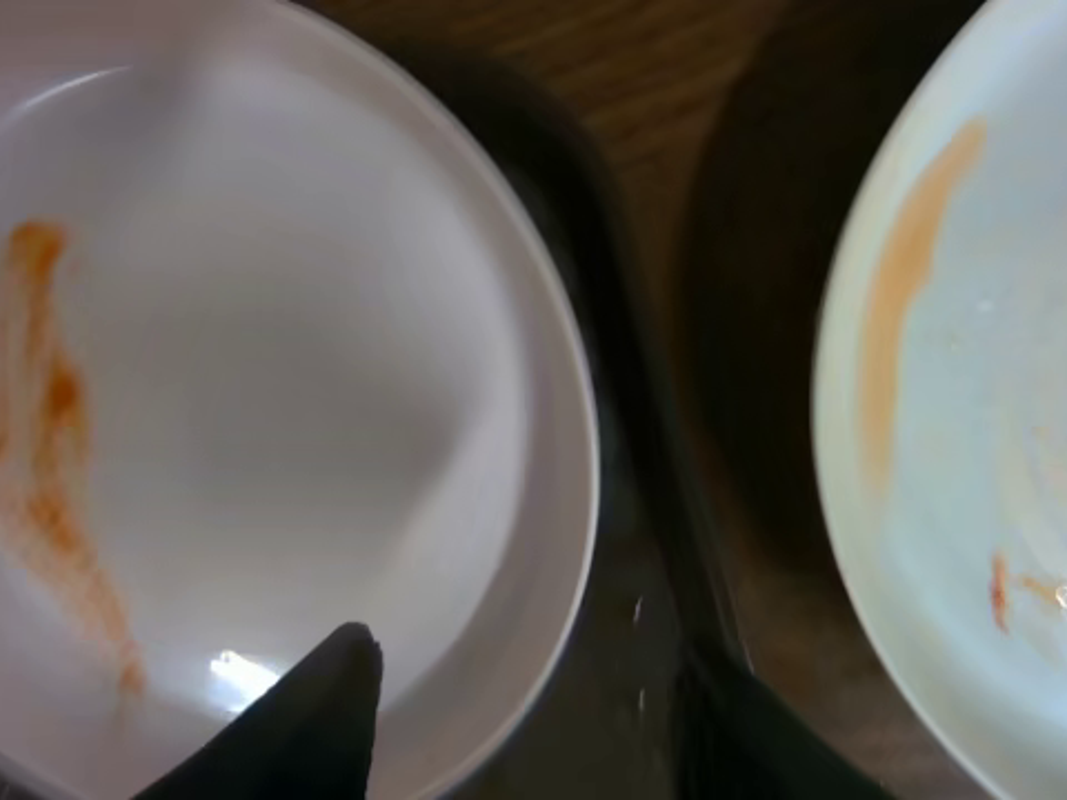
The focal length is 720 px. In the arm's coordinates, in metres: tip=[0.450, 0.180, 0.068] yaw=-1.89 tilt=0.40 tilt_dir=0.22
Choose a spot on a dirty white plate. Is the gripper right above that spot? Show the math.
Dirty white plate: pixel (1025, 363)
Spot straight below the gripper: (582, 533)
Offset right in the picture ≈ 0.083 m
Offset up in the picture ≈ 0.038 m
Picture right, in the arm's axes = (cos(yaw), sin(yaw)) = (cos(-1.89), sin(-1.89)) = (-0.314, -0.949)
Picture up, in the arm's axes = (-sin(yaw), cos(yaw)) = (0.949, -0.314)
Move = offset right × picture right + offset up × picture up = 0.083 × (-0.314, -0.949) + 0.038 × (0.949, -0.314) = (0.010, -0.091) m
Target = tip + move = (0.450, 0.180) + (0.010, -0.091) = (0.460, 0.089) m
Length of the move = √(0.010² + (-0.091)²) = 0.092 m
Lined up (within 0.02 m)? 0.092 ≥ 0.02, so no
